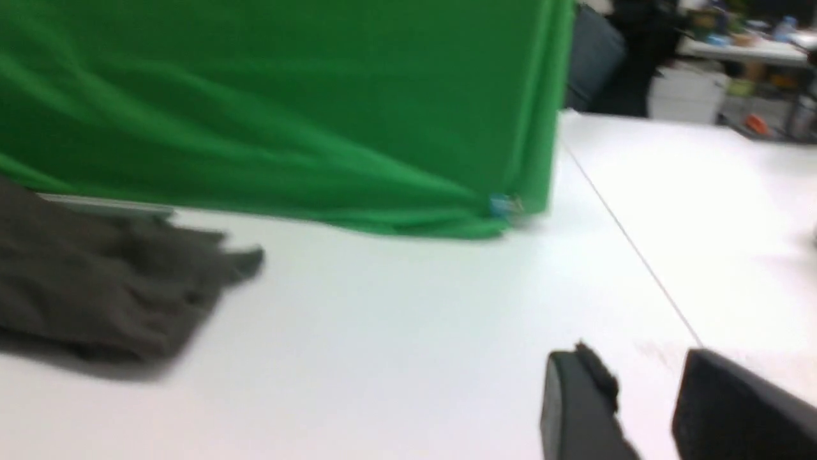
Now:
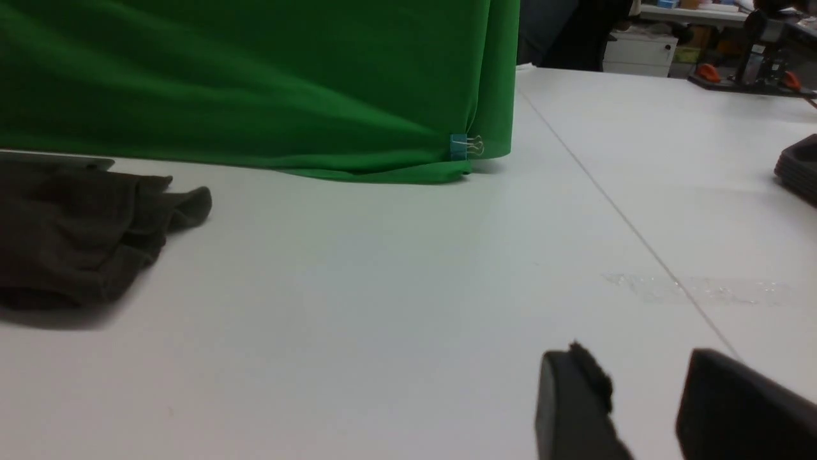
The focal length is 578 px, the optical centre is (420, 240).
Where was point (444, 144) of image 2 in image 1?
[484, 202]
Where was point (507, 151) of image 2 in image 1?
[545, 208]
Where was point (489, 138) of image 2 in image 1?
[528, 197]
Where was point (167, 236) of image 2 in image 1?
[223, 291]
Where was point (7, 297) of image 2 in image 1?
[80, 348]
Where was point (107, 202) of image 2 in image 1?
[172, 260]
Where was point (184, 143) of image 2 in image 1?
[241, 197]
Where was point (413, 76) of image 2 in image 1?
[455, 140]
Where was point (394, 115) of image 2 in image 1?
[436, 176]
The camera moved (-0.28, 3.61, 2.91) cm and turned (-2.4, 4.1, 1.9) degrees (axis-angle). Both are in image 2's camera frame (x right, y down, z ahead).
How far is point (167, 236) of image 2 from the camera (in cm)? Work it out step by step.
In image 1: (223, 291)
Lens distortion: small
Corrected for the turn = (223, 291) rotated by (2.4, -4.1, -1.9) degrees = (178, 275)
Shift in y = 275 - 236 = 39 px
Pixels from centre = 275 - 240 = 35 px
Depth = (focal length * move down - pixels from centre * move ahead) / shift = (578 * 3.61 - 35 * 2.91) / 39 = (2086.58 - 101.85) / 39 = 1984.73 / 39 = 50.9 cm
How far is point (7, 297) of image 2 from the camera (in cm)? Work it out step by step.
In image 1: (80, 348)
Lens distortion: small
Corrected for the turn = (80, 348) rotated by (2.4, -4.1, -1.9) degrees = (28, 340)
Shift in y = 340 - 297 = 43 px
Pixels from centre = 340 - 240 = 100 px
Depth = (focal length * move down - pixels from centre * move ahead) / shift = (578 * 3.61 - 100 * 2.91) / 43 = (2086.58 - 291) / 43 = 1795.58 / 43 = 41.8 cm
